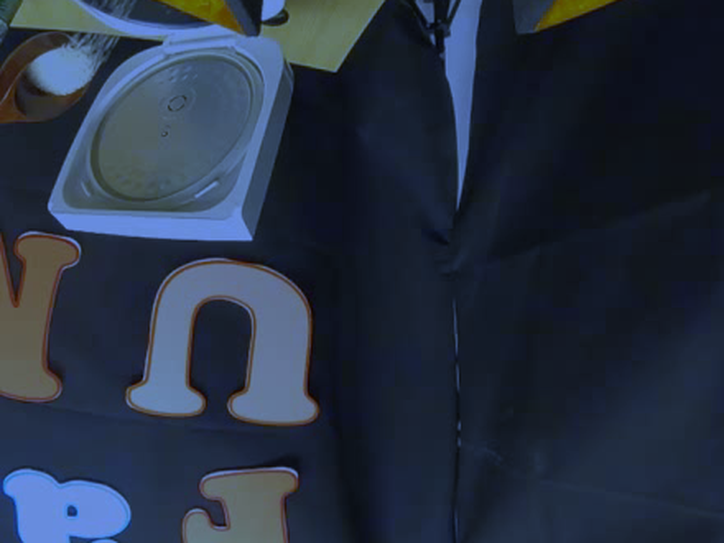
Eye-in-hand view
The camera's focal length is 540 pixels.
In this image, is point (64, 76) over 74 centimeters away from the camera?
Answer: No
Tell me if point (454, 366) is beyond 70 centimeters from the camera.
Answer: Yes
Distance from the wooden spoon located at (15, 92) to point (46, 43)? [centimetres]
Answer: 4.9 centimeters
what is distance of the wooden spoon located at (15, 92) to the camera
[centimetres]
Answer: 30.9 centimeters
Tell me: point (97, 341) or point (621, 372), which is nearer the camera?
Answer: Point (621, 372)
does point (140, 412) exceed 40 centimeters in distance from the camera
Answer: Yes
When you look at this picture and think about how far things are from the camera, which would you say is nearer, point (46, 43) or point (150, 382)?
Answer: Point (46, 43)
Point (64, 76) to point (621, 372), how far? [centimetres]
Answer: 66.6 centimeters
